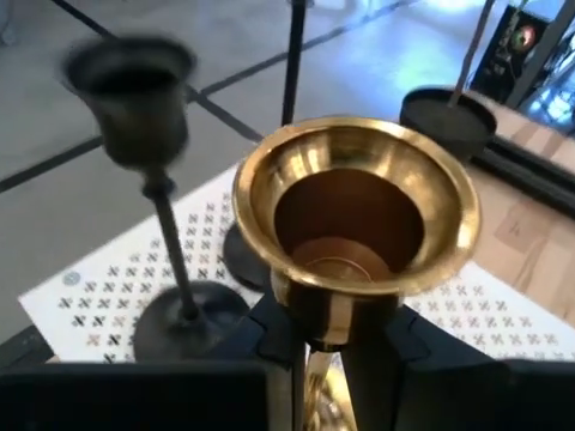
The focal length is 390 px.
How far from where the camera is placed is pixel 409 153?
0.083m

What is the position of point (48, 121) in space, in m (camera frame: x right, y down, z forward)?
(-1.224, -0.482, 1.973)

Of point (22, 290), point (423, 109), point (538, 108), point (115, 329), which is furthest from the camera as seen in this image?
point (538, 108)

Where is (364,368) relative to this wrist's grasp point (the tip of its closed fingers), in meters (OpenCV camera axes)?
(0.005, 0.009, -0.034)

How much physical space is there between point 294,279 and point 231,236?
0.731ft

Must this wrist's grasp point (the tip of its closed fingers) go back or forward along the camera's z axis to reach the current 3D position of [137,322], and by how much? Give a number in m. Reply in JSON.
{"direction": "forward", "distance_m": 0.124}

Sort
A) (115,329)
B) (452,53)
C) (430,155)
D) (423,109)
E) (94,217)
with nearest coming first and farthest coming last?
(430,155)
(115,329)
(423,109)
(94,217)
(452,53)

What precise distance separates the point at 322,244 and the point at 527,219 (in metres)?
0.549

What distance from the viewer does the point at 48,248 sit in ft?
4.779

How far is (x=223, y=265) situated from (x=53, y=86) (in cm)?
242.6

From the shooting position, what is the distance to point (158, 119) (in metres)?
0.103

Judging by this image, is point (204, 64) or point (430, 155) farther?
point (204, 64)

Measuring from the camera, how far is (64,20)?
2760mm

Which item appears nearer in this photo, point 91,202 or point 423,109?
point 423,109

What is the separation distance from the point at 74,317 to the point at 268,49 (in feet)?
9.167

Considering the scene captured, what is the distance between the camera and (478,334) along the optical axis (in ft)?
0.801

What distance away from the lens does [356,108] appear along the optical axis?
2.421 metres

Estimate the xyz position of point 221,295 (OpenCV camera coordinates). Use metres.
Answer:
(-0.042, 0.050, 0.245)

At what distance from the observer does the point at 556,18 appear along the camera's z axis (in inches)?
59.22

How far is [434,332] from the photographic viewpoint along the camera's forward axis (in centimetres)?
6.8

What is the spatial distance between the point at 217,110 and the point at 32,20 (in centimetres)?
164.9

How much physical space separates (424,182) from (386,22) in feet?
12.368

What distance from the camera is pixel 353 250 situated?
98mm

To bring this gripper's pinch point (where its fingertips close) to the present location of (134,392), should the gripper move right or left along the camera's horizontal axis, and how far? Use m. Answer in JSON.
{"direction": "left", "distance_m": 0.024}

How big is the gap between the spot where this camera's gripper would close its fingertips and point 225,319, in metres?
0.136

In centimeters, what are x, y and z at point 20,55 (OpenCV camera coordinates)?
(-165.3, -99.3, 238.8)

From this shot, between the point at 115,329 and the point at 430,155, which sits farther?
the point at 115,329
